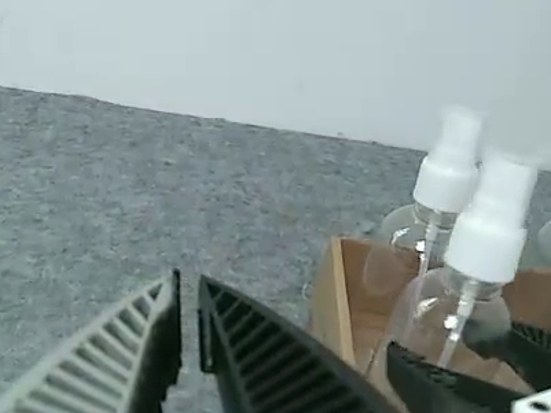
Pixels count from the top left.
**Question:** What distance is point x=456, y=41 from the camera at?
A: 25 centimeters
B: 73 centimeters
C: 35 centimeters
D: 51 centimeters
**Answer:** D

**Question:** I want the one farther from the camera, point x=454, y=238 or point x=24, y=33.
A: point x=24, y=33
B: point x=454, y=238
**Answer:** A

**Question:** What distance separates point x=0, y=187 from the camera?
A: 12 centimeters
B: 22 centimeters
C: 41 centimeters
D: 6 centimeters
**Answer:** C

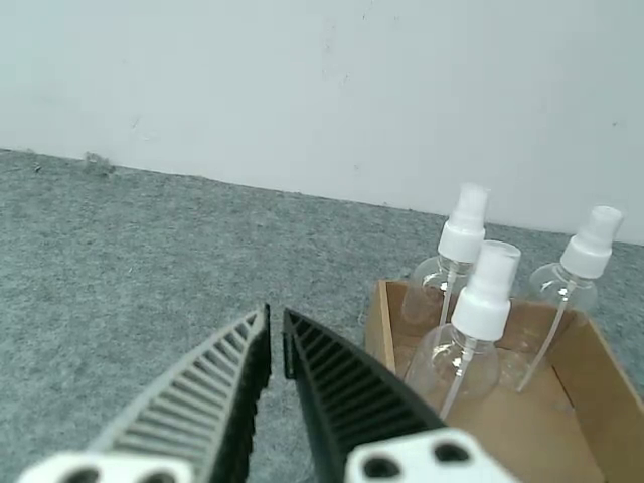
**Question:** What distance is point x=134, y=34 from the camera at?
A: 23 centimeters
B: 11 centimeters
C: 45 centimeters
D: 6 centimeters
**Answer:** C

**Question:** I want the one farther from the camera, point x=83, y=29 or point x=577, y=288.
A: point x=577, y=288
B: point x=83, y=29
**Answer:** B

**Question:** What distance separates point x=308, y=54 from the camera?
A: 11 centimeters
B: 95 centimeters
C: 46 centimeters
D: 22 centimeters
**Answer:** C

